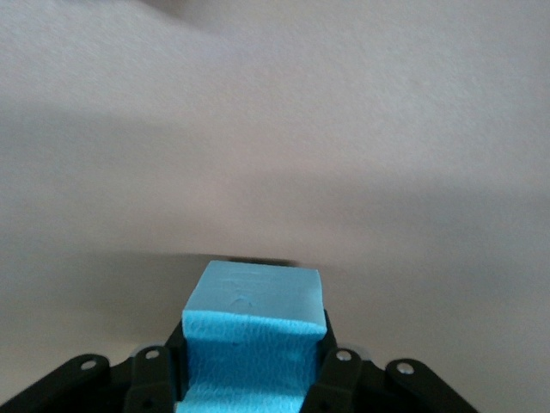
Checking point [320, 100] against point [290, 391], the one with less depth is point [290, 391].
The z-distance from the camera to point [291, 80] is 17 centimetres.
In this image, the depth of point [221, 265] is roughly 17 centimetres.
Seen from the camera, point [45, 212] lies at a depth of 18 centimetres.
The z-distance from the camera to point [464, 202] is 19 centimetres.
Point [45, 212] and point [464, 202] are 24 centimetres apart.
